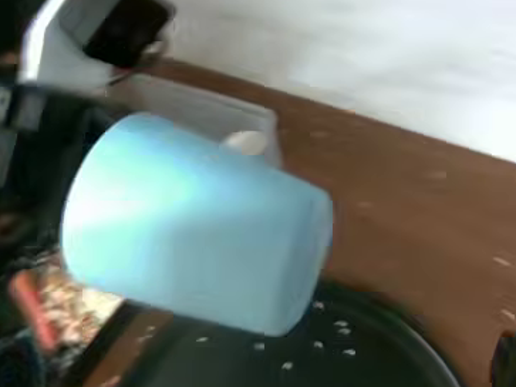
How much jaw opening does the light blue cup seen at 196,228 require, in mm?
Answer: 62
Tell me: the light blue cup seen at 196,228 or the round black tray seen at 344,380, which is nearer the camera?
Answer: light blue cup
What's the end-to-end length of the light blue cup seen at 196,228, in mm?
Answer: 93
